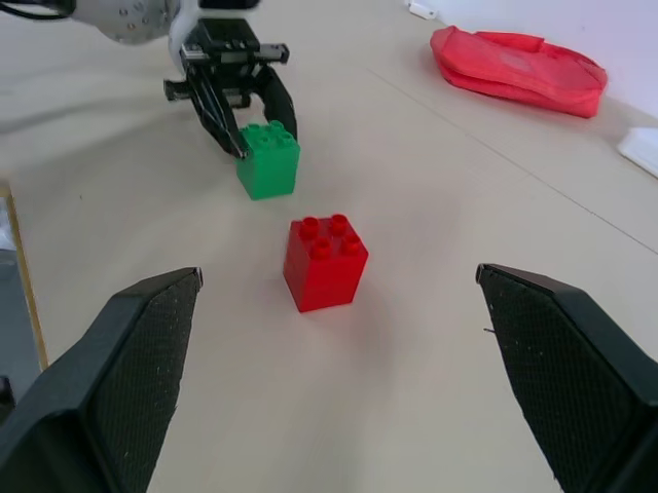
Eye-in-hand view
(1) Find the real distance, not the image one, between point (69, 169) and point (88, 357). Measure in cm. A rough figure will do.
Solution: 25
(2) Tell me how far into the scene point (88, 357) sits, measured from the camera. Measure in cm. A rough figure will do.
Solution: 6
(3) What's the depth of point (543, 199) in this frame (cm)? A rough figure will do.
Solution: 35
